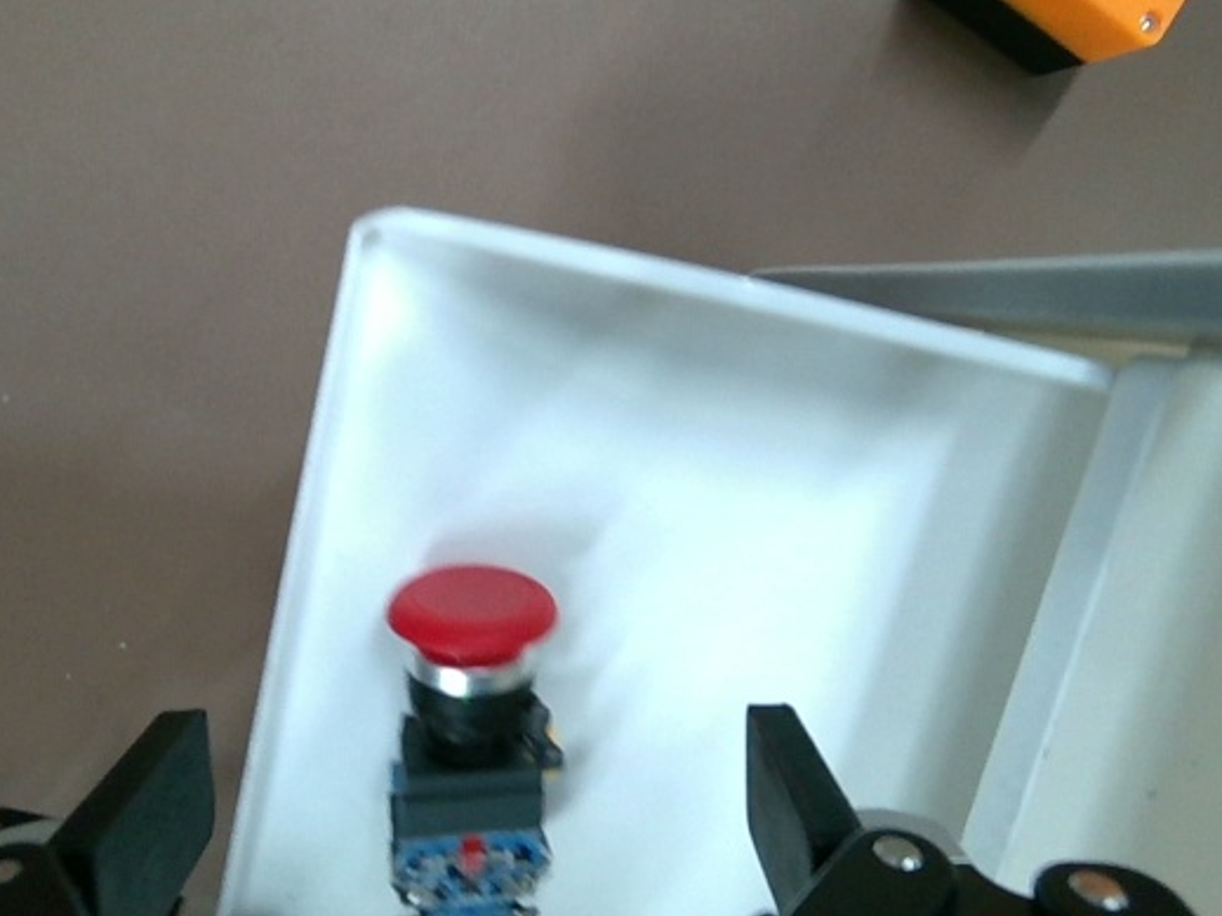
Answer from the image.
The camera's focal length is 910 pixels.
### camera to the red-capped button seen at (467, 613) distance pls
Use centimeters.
20.7 centimeters.

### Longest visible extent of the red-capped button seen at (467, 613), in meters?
0.038 meters.

